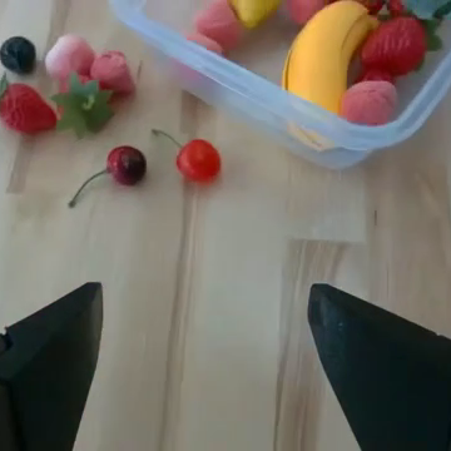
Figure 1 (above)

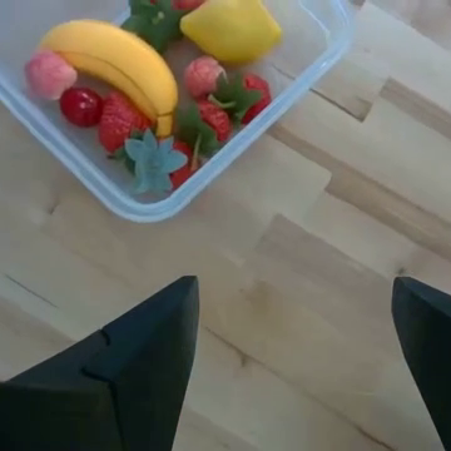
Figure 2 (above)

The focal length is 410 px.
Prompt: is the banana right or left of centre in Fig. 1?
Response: right

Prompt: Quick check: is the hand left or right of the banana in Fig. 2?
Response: right

